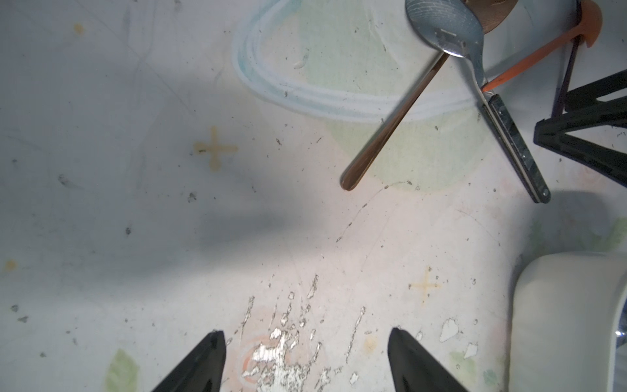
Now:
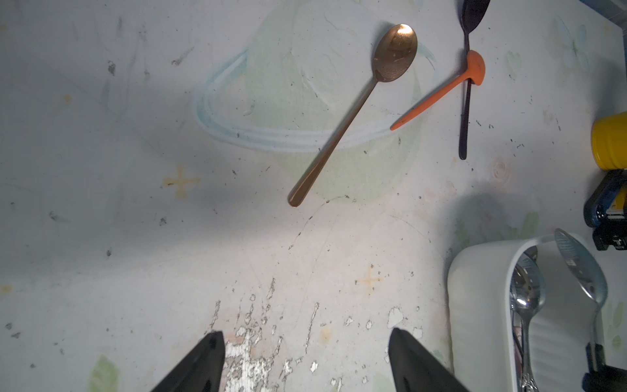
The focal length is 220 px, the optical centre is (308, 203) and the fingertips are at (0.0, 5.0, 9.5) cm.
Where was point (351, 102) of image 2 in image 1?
[426, 61]
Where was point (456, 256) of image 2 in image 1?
[528, 265]
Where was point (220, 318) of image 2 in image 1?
[253, 317]
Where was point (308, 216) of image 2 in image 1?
[362, 204]
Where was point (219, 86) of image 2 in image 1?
[266, 27]
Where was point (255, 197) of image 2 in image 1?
[302, 175]
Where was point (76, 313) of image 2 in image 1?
[90, 299]
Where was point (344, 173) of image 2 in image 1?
[409, 153]
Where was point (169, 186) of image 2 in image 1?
[201, 153]
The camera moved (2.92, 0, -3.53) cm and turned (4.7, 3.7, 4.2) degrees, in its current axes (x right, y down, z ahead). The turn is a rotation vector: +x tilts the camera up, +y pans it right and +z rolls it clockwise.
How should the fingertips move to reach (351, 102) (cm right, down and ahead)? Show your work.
Match in image 1: (426, 61)
Lens distortion: small
With the camera's turn undone = (426, 61) rotated by (-4.7, -3.7, -4.2) degrees = (394, 82)
Disparity in x = 394 − 351 = 43 px
Pixels from centre = 394 − 308 = 86 px
Depth = (focal length × move right − pixels from centre × move ahead) / disparity = (220 × 2.92 − 86 × (-3.53)) / 43 = (642.4 − (-303.58)) / 43 = 945.98 / 43 = 22.0 cm
Right of the camera ≈ 4.3 cm
Down from the camera ≈ -9.5 cm
Offset = (right, down, depth) − fingertips = (4.3, -9.5, 22.0) − (0.0, 5.0, 9.5) = (4.3, -14.5, 12.5) cm
Would the fingertips close on that exact spot? no
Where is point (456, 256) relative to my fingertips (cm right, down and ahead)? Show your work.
Match in image 1: (528, 265)
Lens distortion: small
With the camera's turn undone = (528, 265) rotated by (-4.7, -3.7, -4.2) degrees = (510, 265)
Disparity in x = 510 − 456 = 54 px
Pixels from centre = 510 − 308 = 202 px
Depth = (focal length × move right − pixels from centre × move ahead) / disparity = (220 × 2.92 − 202 × (-3.53)) / 54 = (642.4 − (-713.06)) / 54 = 1355.46 / 54 = 25.1 cm
Right of the camera ≈ 16.9 cm
Down from the camera ≈ 5.7 cm
Offset = (right, down, depth) − fingertips = (16.9, 5.7, 25.1) − (0.0, 5.0, 9.5) = (16.9, 0.7, 15.6) cm
Would the fingertips close on that exact spot? no
